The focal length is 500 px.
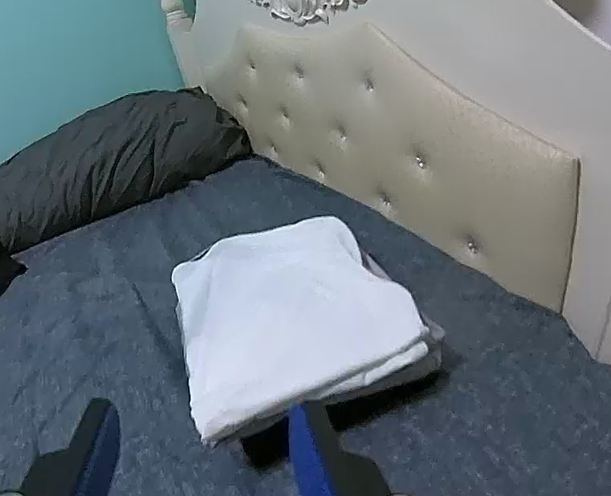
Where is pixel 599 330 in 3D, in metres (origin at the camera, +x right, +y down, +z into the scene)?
(0.343, 0.084, 0.493)

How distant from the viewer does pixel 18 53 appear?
1135 millimetres

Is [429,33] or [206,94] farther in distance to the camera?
[206,94]

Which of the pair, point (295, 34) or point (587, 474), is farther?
point (295, 34)

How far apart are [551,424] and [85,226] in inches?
39.78

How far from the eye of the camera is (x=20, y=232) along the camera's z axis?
981 mm

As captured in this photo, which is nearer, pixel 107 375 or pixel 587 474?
pixel 587 474

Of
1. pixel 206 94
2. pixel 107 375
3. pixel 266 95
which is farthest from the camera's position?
pixel 206 94

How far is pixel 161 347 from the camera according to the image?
66.9cm

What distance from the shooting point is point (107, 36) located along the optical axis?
4.039 ft

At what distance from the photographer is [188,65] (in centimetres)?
130.1

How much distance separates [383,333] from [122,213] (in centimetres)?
81.0

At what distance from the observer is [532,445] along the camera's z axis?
406mm

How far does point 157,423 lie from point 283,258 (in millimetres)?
256

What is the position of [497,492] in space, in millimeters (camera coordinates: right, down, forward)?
(179, 206, 377)

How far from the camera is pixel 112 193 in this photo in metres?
1.04

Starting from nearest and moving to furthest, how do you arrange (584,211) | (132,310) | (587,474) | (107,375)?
(587,474)
(584,211)
(107,375)
(132,310)

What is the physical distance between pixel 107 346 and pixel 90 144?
1.858 ft

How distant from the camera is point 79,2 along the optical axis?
1.16 m

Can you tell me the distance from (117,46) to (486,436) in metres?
1.31

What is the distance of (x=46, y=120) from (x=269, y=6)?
804 millimetres

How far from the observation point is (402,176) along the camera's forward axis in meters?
0.71

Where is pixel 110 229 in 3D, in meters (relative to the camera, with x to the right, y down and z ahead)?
(-0.423, -0.043, 1.026)
